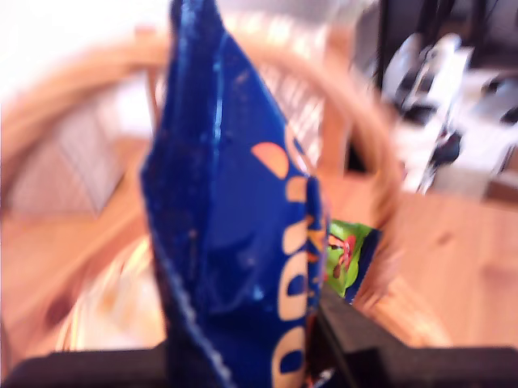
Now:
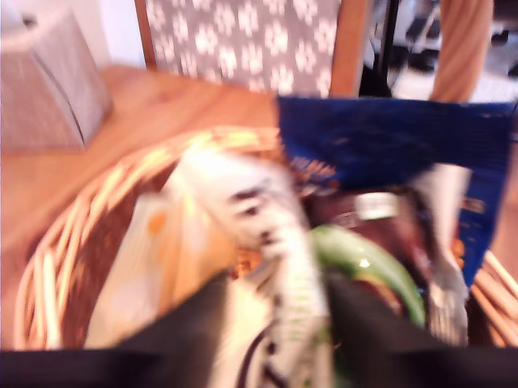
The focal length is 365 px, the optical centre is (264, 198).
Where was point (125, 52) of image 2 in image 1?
[135, 125]
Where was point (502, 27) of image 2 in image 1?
[493, 76]
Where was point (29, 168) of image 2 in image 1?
[47, 236]
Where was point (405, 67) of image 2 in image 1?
[398, 121]
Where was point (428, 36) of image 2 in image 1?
[418, 91]
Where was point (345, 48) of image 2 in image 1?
[327, 126]
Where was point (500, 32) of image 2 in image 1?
[491, 82]
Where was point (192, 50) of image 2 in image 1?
hidden
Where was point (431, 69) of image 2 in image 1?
[421, 123]
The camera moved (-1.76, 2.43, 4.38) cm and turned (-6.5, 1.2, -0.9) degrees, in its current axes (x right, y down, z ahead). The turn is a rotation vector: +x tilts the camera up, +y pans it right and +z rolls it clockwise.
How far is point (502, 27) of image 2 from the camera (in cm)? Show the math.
Same point in image 1: (493, 76)
Lens distortion: small
Without the rotation = (493, 76) rotated by (6.5, -1.2, 0.9) degrees = (495, 34)
Disparity in x = 495 - 502 = -7 px, too small to triangulate
Depth by eye ≈ 188.2 cm
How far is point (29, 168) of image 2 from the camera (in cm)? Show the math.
Same point in image 1: (47, 236)
Lens distortion: small
Without the rotation = (47, 236) rotated by (6.5, -1.2, 0.9) degrees = (37, 191)
Disparity in y = 191 - 168 = 23 px
Pixels from centre = 191 - 198 = -7 px
Depth = (focal length * move down - pixels from centre * move ahead) / disparity = (365 * 2.43 - (-7) * 4.38) / 23 = (886.95 - (-30.66)) / 23 = 917.61 / 23 = 39.9 cm
